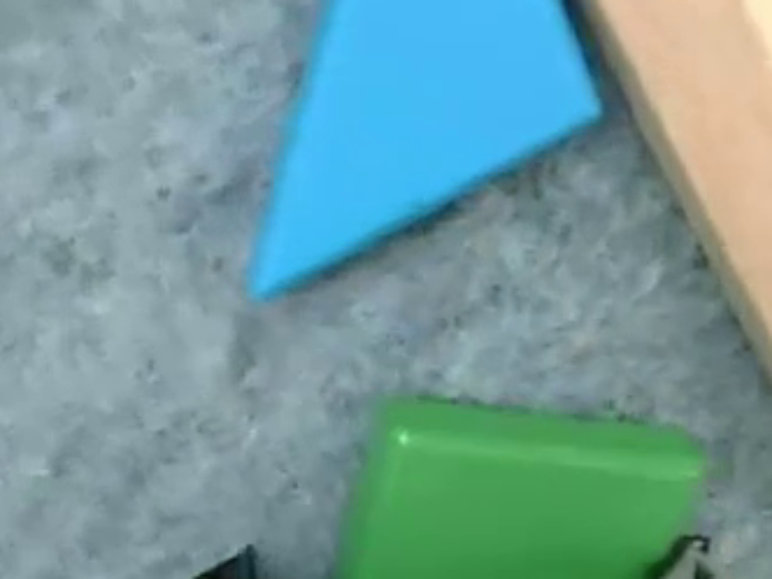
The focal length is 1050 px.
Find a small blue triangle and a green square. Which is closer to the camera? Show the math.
Small blue triangle: at (447, 73), depth ≈ 8.5 cm
Green square: at (510, 535), depth ≈ 11.0 cm
Compare the depths: 8.5 < 11.0
Closer to the camera: small blue triangle
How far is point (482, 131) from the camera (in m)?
0.09
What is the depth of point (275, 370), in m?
0.11
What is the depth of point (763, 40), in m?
0.09
